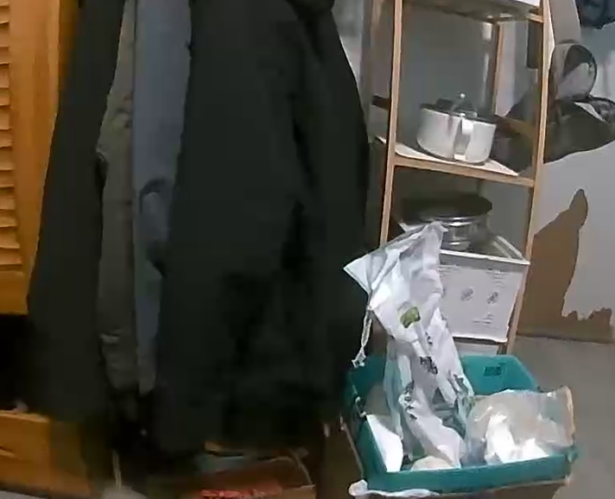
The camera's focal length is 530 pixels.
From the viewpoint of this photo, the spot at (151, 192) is 634 mm away.
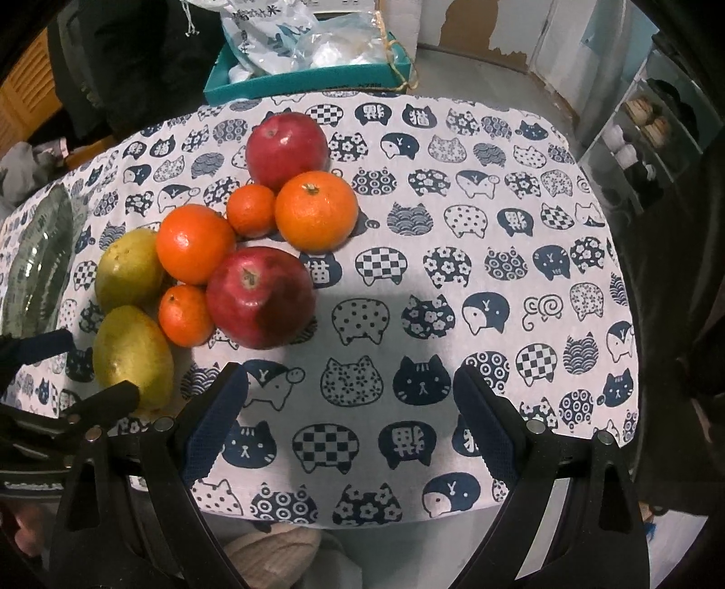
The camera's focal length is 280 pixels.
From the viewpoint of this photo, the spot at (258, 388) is 175 mm away.
